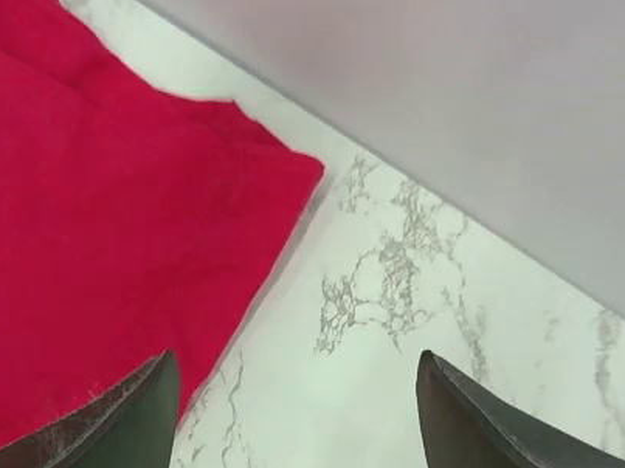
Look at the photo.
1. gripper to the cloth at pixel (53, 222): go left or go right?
left
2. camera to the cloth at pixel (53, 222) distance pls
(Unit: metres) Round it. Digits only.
0.33
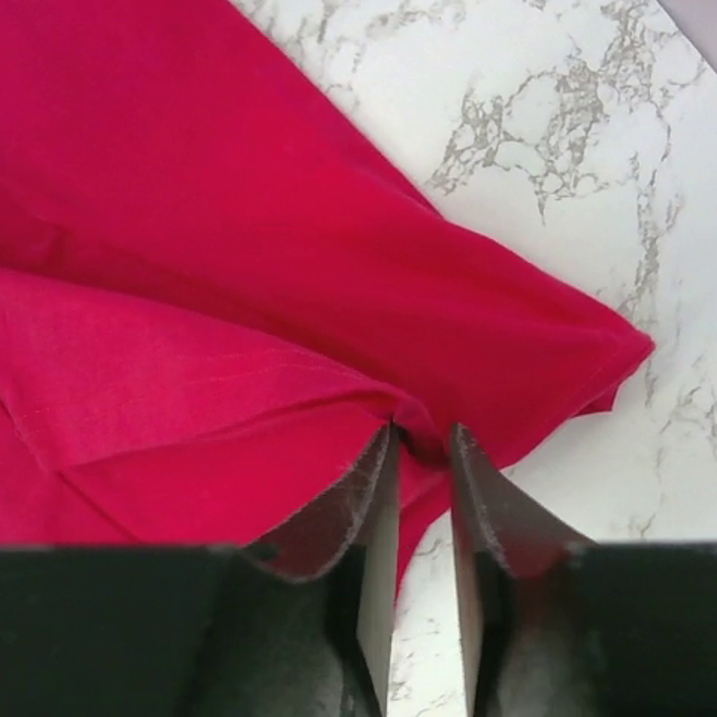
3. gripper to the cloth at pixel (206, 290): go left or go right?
left
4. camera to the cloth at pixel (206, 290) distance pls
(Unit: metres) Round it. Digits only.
0.24
